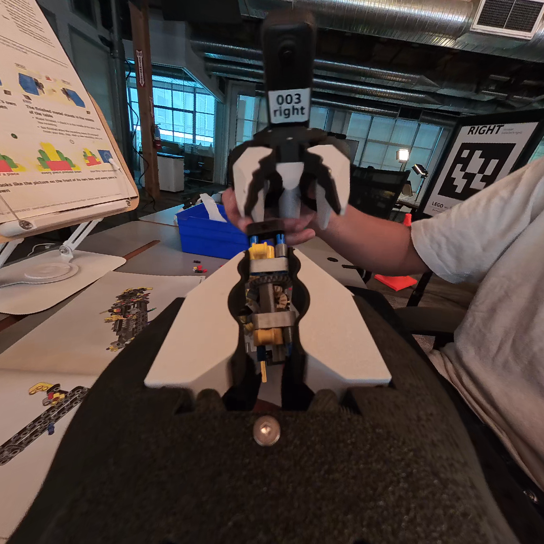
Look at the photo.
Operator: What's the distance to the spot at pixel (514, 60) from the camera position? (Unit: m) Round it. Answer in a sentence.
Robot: The depth of the spot at pixel (514, 60) is 3.78 m.
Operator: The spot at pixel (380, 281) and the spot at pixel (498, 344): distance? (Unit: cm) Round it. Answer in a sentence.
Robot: Taking depth into account, the spot at pixel (380, 281) and the spot at pixel (498, 344) are 223 cm apart.
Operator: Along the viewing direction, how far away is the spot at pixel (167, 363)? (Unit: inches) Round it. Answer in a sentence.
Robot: The spot at pixel (167, 363) lies at roughly 3 in from the camera.
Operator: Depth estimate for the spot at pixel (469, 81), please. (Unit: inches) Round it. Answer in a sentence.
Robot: In camera coordinates, the spot at pixel (469, 81) has a depth of 170 in.
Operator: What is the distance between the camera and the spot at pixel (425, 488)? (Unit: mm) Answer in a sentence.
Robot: Relative to the camera, the spot at pixel (425, 488) sits at a depth of 42 mm.
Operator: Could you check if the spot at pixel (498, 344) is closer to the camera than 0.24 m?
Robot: no
